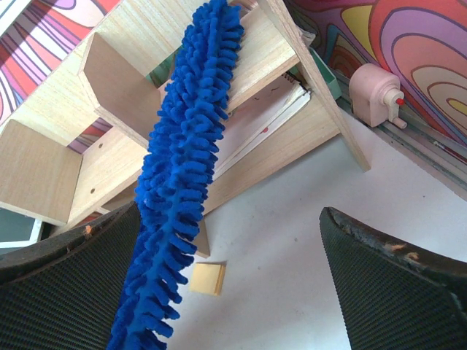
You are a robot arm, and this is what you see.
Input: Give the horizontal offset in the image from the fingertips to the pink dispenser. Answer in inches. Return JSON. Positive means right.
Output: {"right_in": 8.6}
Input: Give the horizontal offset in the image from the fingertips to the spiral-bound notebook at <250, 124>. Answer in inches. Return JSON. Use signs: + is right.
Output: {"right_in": 1.0}
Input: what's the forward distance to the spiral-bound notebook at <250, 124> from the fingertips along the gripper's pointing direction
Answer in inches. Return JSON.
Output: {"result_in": 10.2}
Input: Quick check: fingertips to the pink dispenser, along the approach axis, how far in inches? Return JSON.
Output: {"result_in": 11.7}
